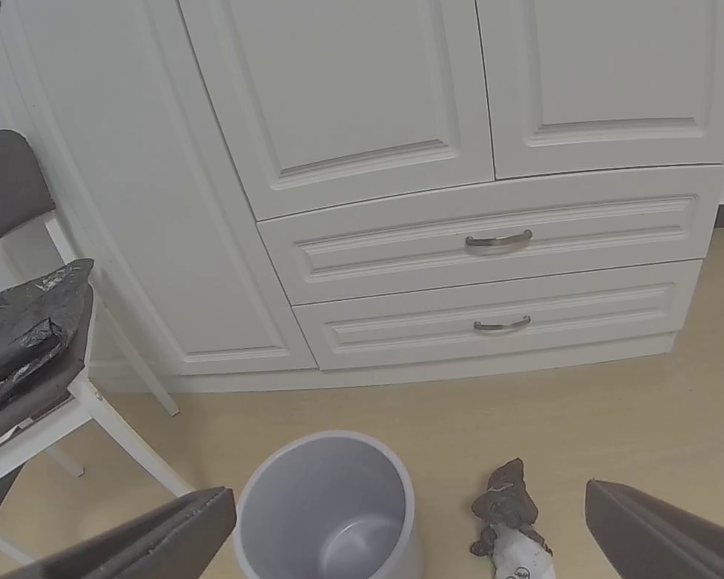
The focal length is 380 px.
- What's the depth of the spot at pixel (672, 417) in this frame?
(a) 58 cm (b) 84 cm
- (a) 58 cm
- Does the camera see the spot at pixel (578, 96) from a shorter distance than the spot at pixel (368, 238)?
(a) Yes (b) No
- (a) Yes
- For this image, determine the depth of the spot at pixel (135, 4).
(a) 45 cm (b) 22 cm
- (a) 45 cm
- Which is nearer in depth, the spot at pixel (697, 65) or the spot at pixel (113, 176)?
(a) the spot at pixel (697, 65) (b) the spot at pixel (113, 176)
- (a) the spot at pixel (697, 65)
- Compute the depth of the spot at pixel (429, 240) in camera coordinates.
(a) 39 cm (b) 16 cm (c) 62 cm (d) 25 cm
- (c) 62 cm
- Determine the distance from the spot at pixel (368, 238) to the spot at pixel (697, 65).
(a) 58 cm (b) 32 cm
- (a) 58 cm
